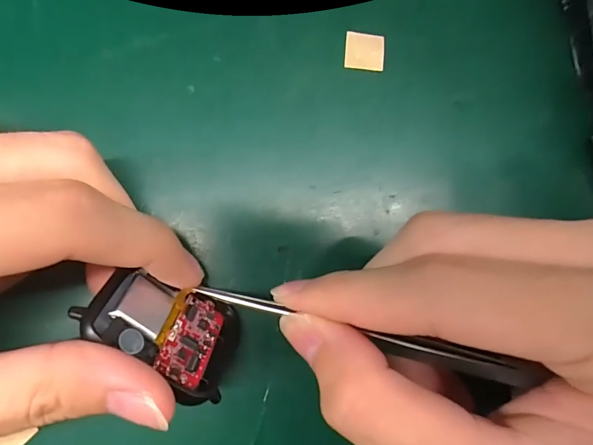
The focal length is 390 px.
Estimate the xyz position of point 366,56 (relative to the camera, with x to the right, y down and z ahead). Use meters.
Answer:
(0.027, -0.066, 0.157)

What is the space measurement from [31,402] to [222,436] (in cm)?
6.5

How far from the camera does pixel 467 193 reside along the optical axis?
0.24 m

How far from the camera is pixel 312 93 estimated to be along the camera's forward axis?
0.29 metres

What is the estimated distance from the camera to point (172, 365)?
109 millimetres

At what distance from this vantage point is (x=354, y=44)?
0.16 metres

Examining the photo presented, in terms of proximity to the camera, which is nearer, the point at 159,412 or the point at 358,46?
the point at 159,412

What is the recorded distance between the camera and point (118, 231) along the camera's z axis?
0.09 metres

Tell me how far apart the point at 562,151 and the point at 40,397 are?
0.21 metres

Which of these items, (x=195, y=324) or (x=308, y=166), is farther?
(x=308, y=166)

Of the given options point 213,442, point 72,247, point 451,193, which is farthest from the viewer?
point 451,193

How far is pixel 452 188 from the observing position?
0.812 ft

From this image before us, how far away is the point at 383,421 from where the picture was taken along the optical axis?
0.09 metres

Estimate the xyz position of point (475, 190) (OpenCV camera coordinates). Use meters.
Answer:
(0.103, -0.018, 0.234)

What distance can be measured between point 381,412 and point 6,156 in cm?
11.1

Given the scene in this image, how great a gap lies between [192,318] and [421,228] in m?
0.07

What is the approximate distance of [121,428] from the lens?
0.13 m

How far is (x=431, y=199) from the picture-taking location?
0.26m

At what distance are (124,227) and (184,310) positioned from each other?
0.04 m

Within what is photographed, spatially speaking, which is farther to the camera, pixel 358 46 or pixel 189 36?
pixel 189 36

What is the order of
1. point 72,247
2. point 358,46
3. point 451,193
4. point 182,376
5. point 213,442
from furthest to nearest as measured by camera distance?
point 451,193 > point 358,46 > point 213,442 > point 182,376 > point 72,247

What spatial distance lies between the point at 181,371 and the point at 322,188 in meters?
0.22

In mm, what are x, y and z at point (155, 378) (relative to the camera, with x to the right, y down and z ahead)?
(-36, 40, 96)
